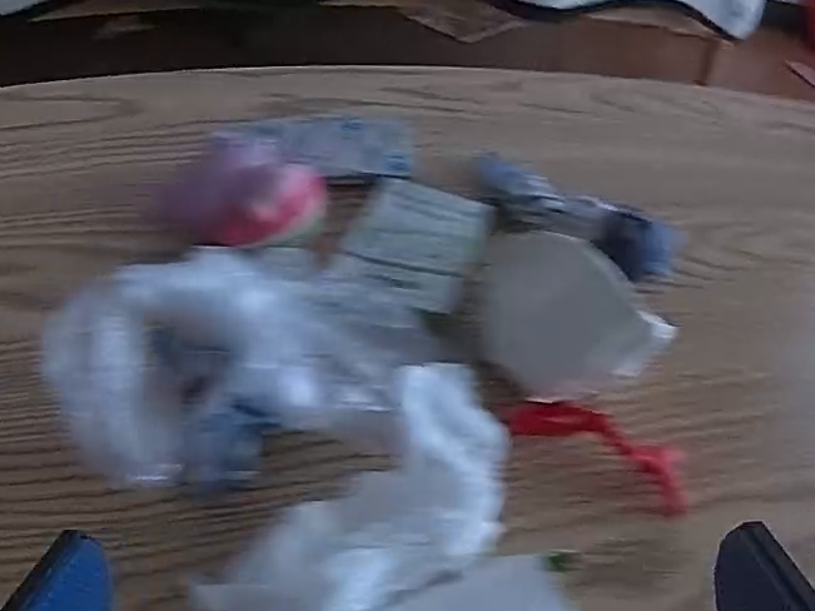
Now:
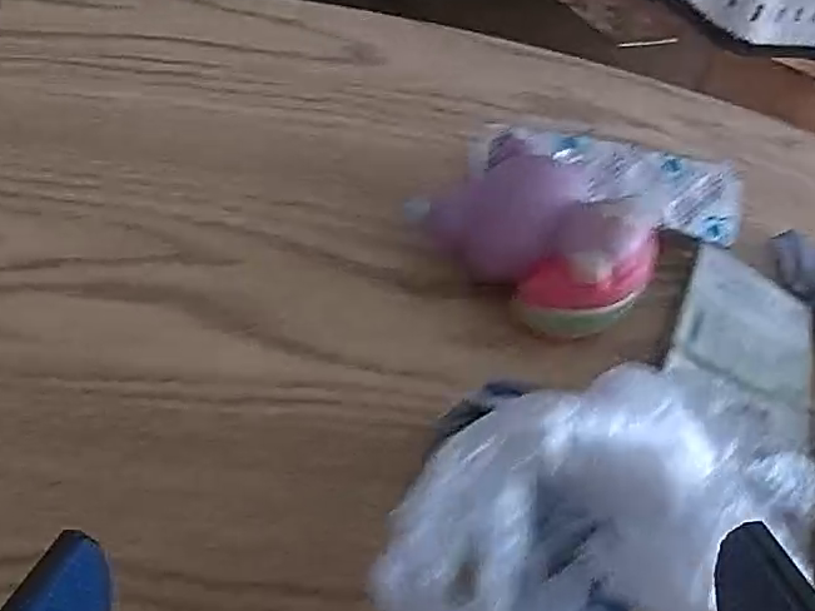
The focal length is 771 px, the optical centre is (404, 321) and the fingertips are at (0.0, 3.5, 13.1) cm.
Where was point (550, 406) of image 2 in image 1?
[138, 270]
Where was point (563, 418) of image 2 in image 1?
[141, 276]
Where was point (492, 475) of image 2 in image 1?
[94, 317]
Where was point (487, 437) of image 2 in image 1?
[98, 290]
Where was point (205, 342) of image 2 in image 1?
[21, 318]
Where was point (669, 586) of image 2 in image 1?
[282, 389]
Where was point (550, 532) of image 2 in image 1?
[176, 360]
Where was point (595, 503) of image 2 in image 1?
[197, 334]
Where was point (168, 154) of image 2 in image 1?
out of view
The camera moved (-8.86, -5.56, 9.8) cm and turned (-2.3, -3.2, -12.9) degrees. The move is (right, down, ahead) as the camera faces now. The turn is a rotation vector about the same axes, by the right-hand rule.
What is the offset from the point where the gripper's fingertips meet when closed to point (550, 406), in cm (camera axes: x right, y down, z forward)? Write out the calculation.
In image 1: (138, 270)
Lens distortion: small
Corrected for the turn = (138, 270) rotated by (2.3, 3.2, 12.9) degrees = (205, 187)
Parallax in x = 205 − 550 = -345 px
Pixels from centre = 205 − 404 = -199 px
Depth = (focal length × move right − pixels from centre × move ahead) / parallax = (771 × (-8.86) − (-199) × 9.8) / (-345) = (-6831.06 − (-1950.2)) / (-345) = -4880.86 / (-345) = 14.1 cm
Right of the camera = (x − centre x) × depth / focal length = (550 − 404) × 14.1 / 771 = 2.7 cm
Down from the camera = (y − centre y) × depth / focal length = (406 − 321) × 14.1 / 771 = 1.6 cm
From the fingertips = (right, down, depth) − fingertips = (2.7, 1.6, 14.1) − (0.0, 3.5, 13.1) = (2.7, -1.9, 1.0) cm
Between the fingers? maybe
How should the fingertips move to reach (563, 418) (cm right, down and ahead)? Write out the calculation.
In image 1: (141, 276)
Lens distortion: small
Corrected for the turn = (141, 276) rotated by (2.3, 3.2, 12.9) degrees = (207, 194)
Parallax in x = 207 − 563 = -356 px
Pixels from centre = 207 − 404 = -197 px
Depth = (focal length × move right − pixels from centre × move ahead) / parallax = (771 × (-8.86) − (-197) × 9.8) / (-356) = (-6831.06 − (-1930.6)) / (-356) = -4900.46 / (-356) = 13.8 cm
Right of the camera = (x − centre x) × depth / focal length = (563 − 404) × 13.8 / 771 = 2.8 cm
Down from the camera = (y − centre y) × depth / focal length = (418 − 321) × 13.8 / 771 = 1.7 cm
From the fingertips = (right, down, depth) − fingertips = (2.8, 1.7, 13.8) − (0.0, 3.5, 13.1) = (2.8, -1.8, 0.7) cm
Between the fingers? maybe
